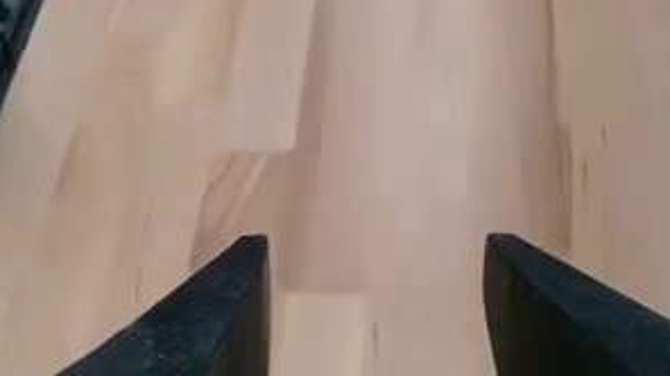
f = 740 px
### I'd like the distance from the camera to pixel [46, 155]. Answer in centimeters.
42.5 centimeters

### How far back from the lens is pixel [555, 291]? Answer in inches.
3.4 inches

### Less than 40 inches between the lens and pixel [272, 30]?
Yes

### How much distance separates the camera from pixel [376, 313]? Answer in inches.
13.6 inches

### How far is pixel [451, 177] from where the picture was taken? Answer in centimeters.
37.1 centimeters

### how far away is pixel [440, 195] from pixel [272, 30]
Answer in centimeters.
15.3 centimeters

